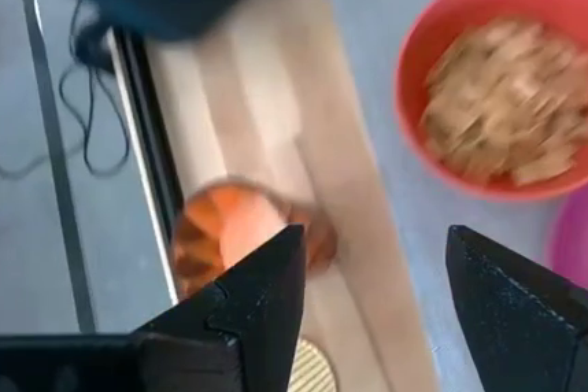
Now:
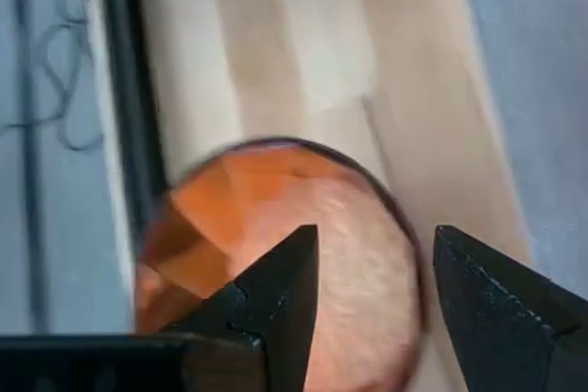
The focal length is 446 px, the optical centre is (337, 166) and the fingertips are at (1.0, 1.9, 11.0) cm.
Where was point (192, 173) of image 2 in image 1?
[195, 197]
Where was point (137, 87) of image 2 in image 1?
[157, 142]
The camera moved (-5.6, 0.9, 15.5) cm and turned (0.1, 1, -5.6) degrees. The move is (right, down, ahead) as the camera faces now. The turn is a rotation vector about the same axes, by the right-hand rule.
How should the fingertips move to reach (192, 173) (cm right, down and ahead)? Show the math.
In image 1: (195, 197)
Lens distortion: small
Corrected for the turn = (195, 197) rotated by (-0.1, -1, 5.6) degrees = (184, 183)
Disparity in y = 183 - 173 = 10 px
Pixels from centre = 183 - 166 = 17 px
Depth = (focal length * move down - pixels from centre * move ahead) / disparity = (446 * 0.9 - 17 * 15.5) / 10 = (401.4 - 263.5) / 10 = 137.9 / 10 = 13.8 cm
Right of the camera = (x - centre x) * depth / focal length = (192 - 337) * 13.8 / 446 = -4.5 cm
Down from the camera = (y - centre y) * depth / focal length = (173 - 166) * 13.8 / 446 = 0.2 cm
Offset = (right, down, depth) - fingertips = (-4.5, 0.2, 13.8) - (1.0, 1.9, 11.0) = (-5.5, -1.7, 2.8) cm
If I closed now, would that point be between the fingertips? no
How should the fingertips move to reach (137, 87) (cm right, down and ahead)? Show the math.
In image 1: (157, 142)
Lens distortion: small
Corrected for the turn = (157, 142) rotated by (-0.1, -1, 5.6) degrees = (151, 125)
Disparity in y = 125 - 87 = 38 px
Pixels from centre = 125 - 166 = -41 px
Depth = (focal length * move down - pixels from centre * move ahead) / disparity = (446 * 0.9 - (-41) * 15.5) / 38 = (401.4 - (-635.5)) / 38 = 1036.9 / 38 = 27.3 cm
Right of the camera = (x - centre x) * depth / focal length = (137 - 337) * 27.3 / 446 = -12.2 cm
Down from the camera = (y - centre y) * depth / focal length = (87 - 166) * 27.3 / 446 = -4.8 cm
Offset = (right, down, depth) - fingertips = (-12.2, -4.8, 27.3) - (1.0, 1.9, 11.0) = (-13.2, -6.7, 16.3) cm
If I closed now, would that point be between the fingertips? no
